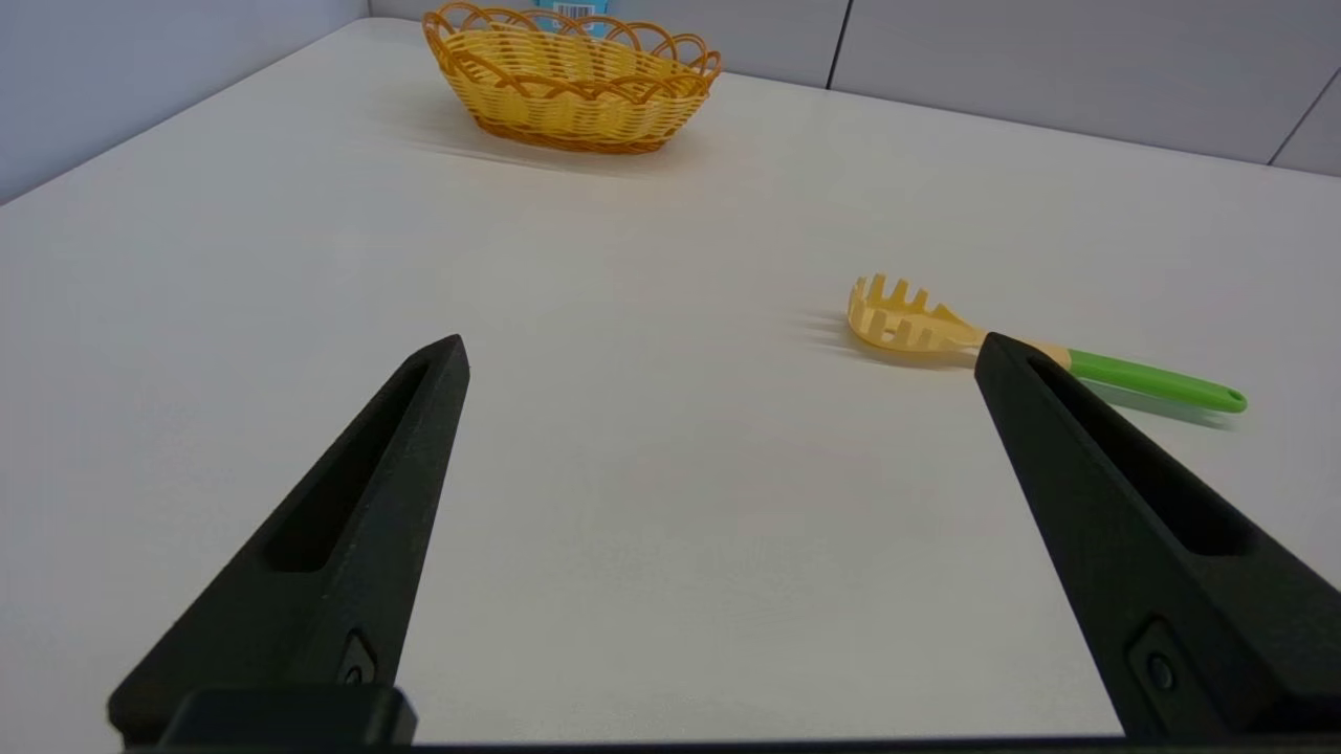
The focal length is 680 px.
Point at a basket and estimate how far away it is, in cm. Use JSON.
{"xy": [570, 90], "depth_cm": 38.1}
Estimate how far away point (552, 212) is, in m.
0.358
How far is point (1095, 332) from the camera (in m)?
0.340
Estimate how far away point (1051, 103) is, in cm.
58.6
